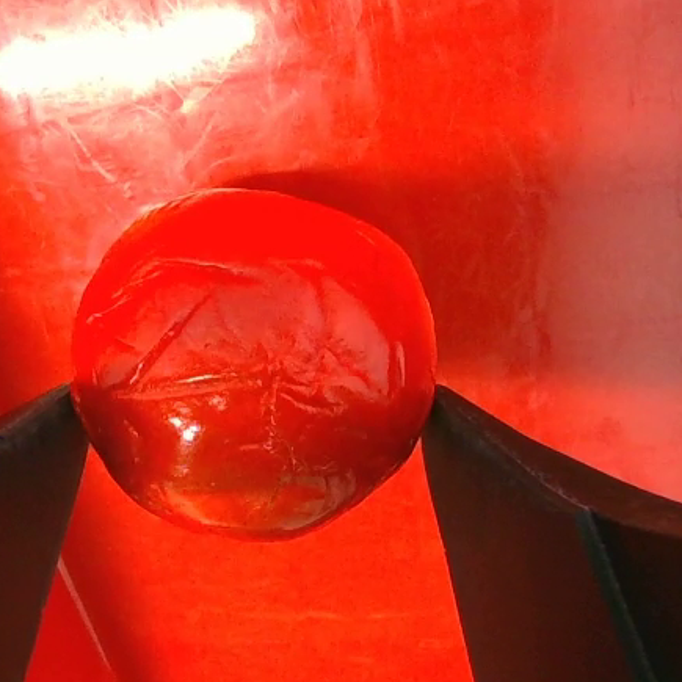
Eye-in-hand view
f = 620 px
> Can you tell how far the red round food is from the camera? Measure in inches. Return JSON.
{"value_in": 4.4}
